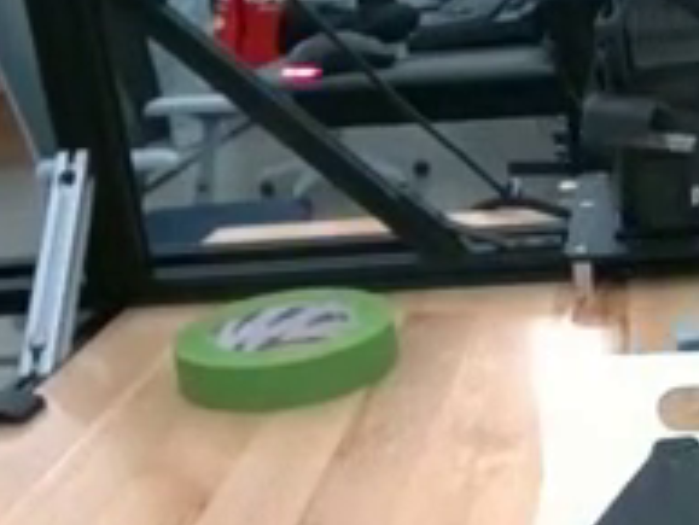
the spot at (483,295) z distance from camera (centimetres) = 74.9
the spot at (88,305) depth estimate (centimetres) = 82.1
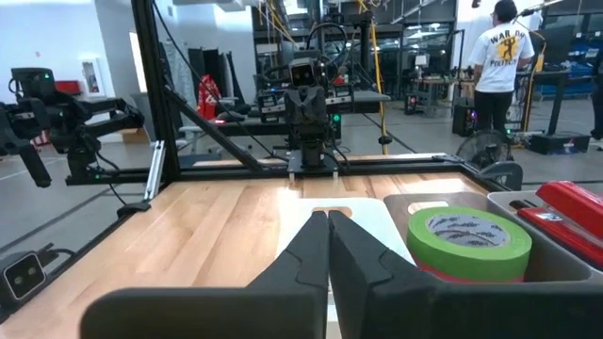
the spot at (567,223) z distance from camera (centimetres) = 32.4
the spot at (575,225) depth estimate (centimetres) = 32.2
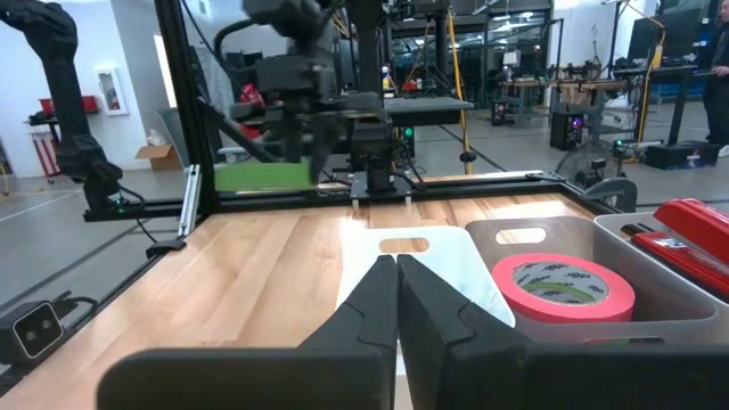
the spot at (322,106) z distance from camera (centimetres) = 42.0
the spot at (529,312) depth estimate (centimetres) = 31.4
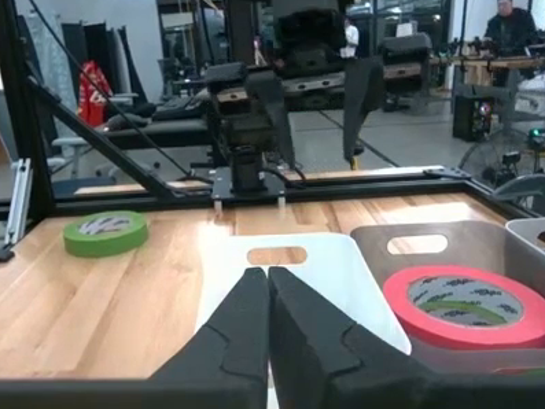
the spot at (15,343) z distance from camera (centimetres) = 40.0
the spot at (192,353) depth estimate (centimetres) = 6.3
